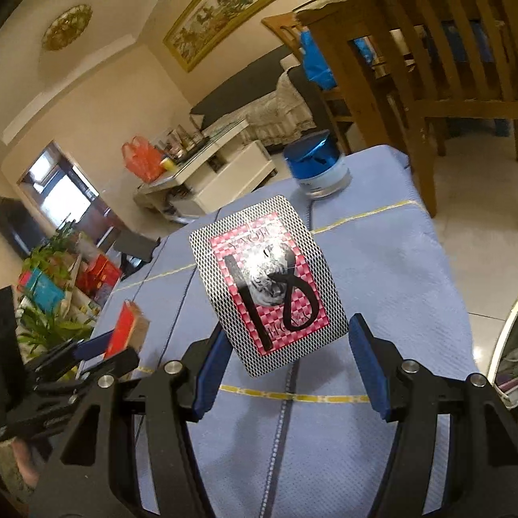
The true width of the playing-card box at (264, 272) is 5.2 centimetres.
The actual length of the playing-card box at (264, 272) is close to 7.3 centimetres.
